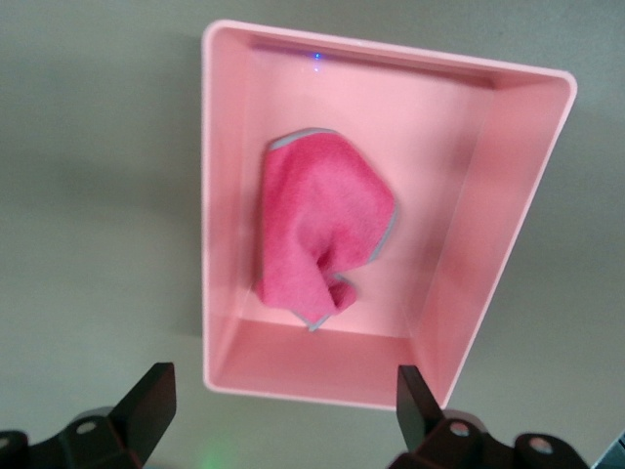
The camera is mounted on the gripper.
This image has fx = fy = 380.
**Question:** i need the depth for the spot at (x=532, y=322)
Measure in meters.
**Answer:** Approx. 0.453 m

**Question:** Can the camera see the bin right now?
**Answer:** Yes

